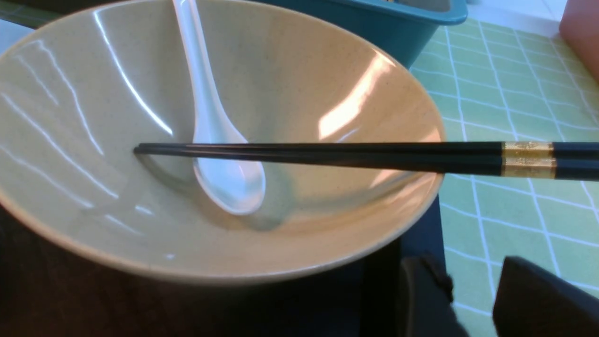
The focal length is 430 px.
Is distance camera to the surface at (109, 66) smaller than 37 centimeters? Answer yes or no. yes
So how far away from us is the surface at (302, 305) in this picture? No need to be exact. Estimated at 22 centimeters.
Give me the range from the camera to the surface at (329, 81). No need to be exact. I'd estimate 27 centimeters.
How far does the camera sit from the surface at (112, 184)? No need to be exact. Its depth is about 24 centimeters.
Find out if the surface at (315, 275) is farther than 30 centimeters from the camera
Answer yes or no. no
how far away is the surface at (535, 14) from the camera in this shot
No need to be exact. That's 62 centimeters.
